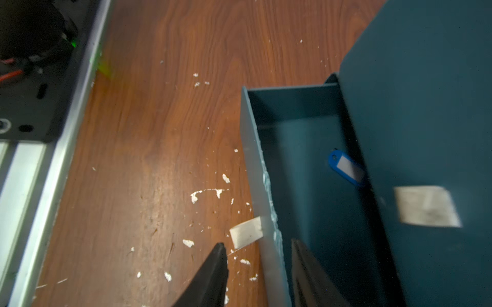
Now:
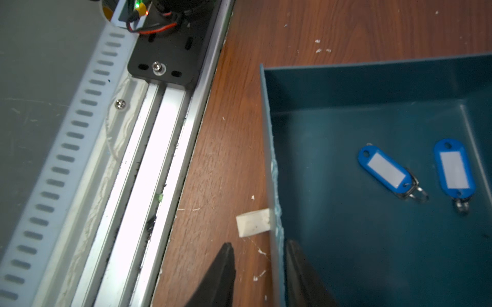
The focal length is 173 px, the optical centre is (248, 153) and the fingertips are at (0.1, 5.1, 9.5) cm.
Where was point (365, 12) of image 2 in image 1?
[240, 44]
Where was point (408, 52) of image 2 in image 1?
[280, 78]
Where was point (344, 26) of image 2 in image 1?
[221, 58]
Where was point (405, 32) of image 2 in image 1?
[275, 60]
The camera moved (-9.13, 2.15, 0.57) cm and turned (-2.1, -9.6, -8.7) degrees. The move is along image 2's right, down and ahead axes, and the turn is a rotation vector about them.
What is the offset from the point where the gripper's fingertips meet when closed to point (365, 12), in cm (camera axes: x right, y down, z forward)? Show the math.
Match in image 1: (240, 44)
Lens distortion: small
With the camera's turn undone = (240, 44) rotated by (2.1, 9.6, 8.7) degrees = (287, 36)
Shift in x = 287 - 365 = -78 px
Pixels from centre = 287 - 248 = 39 px
Depth = (focal length · move right - pixels from centre · move ahead) / shift = (173 · (-9.13) - 39 · 0.57) / (-78) = (-1579.49 - 22.23) / (-78) = -1601.72 / (-78) = 20.5 cm
Right of the camera ≈ 13.9 cm
Down from the camera ≈ -15.8 cm
From the fingertips = (right, down, depth) - fingertips = (13.9, -15.8, 20.5) - (0.1, 5.1, 9.5) = (13.8, -20.9, 11.0) cm
Would closing now pinch that exact spot? no
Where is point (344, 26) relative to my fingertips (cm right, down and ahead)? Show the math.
Match in image 1: (221, 58)
Lens distortion: small
With the camera's turn undone = (221, 58) rotated by (2.1, 9.6, 8.7) degrees = (265, 49)
Shift in x = 265 - 344 = -79 px
Pixels from centre = 265 - 248 = 17 px
Depth = (focal length · move right - pixels from centre · move ahead) / shift = (173 · (-9.13) - 17 · 0.57) / (-79) = (-1579.49 - 9.69) / (-79) = -1589.18 / (-79) = 20.1 cm
Right of the camera ≈ 11.2 cm
Down from the camera ≈ -13.9 cm
From the fingertips = (right, down, depth) - fingertips = (11.2, -13.9, 20.1) - (0.1, 5.1, 9.5) = (11.1, -19.0, 10.6) cm
Would closing now pinch that exact spot? no
